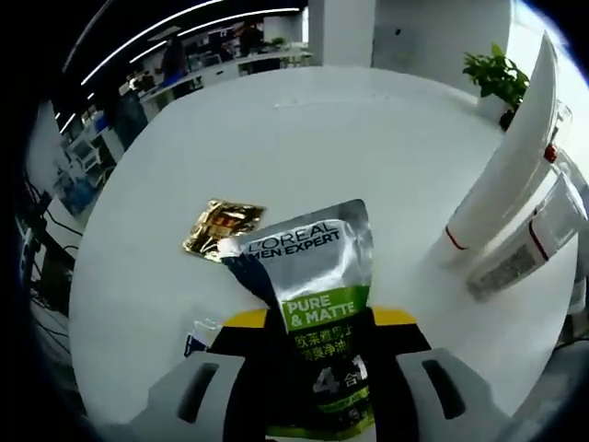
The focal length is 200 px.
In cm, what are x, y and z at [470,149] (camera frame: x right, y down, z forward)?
(30.9, -15.2, 26.9)

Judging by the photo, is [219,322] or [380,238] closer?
[219,322]

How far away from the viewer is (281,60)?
79.90 inches

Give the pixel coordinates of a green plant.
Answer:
(498, 74)

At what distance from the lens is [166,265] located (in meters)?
0.143

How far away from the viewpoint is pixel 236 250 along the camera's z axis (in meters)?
0.138

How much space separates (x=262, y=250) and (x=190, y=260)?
0.077 m

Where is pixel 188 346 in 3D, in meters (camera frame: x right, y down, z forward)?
(-0.096, 0.091, 0.104)

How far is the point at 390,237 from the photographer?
160mm

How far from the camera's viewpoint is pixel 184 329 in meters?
0.113

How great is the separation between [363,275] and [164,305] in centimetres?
16.6

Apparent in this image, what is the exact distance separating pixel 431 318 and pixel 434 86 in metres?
1.149

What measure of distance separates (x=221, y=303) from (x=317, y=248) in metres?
0.085

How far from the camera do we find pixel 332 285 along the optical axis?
0.369 ft

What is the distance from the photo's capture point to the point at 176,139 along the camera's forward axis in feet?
0.972

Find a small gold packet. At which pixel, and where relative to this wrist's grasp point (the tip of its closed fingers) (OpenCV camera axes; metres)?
(223, 226), offset (-0.082, -0.050, 0.044)

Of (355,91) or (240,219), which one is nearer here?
(240,219)

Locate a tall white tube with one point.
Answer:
(511, 147)

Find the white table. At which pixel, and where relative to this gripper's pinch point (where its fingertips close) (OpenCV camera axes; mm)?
(294, 147), offset (-22, -154, 115)

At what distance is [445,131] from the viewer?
303 mm

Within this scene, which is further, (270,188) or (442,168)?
(442,168)
